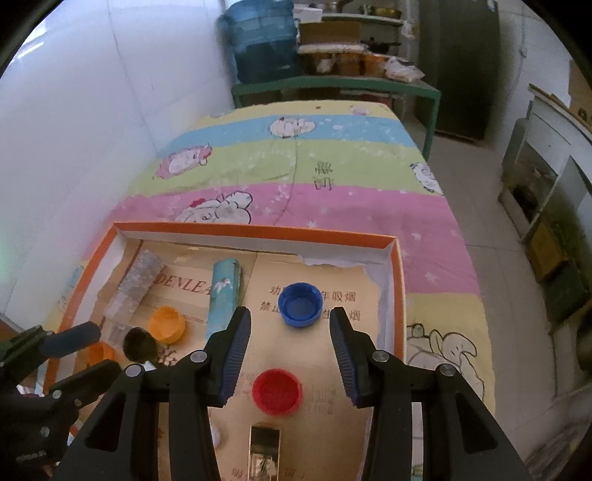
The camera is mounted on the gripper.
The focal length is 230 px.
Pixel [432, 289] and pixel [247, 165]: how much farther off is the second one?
About 0.135 meters.
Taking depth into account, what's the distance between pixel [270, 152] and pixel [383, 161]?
About 0.162 meters.
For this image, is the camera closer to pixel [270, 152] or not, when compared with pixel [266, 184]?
Nope.
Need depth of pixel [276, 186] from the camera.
About 0.258 meters.
